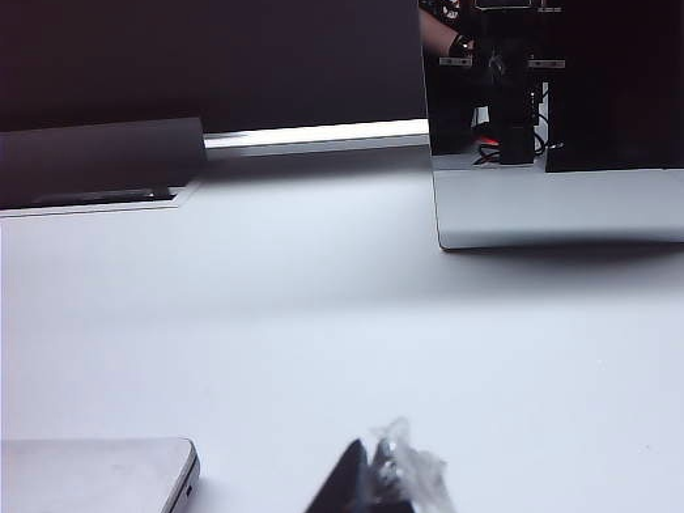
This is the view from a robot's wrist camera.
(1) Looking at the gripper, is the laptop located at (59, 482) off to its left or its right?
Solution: left
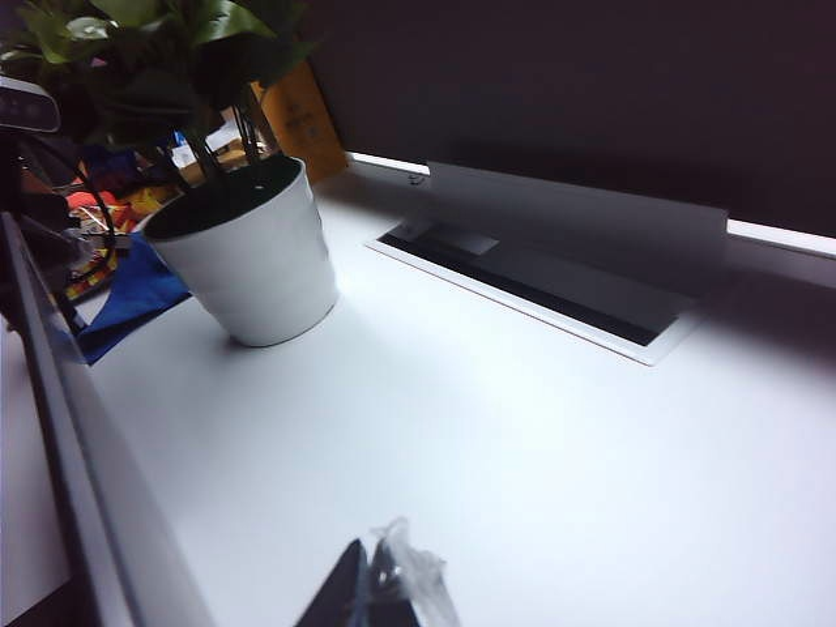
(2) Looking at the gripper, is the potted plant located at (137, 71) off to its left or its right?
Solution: left
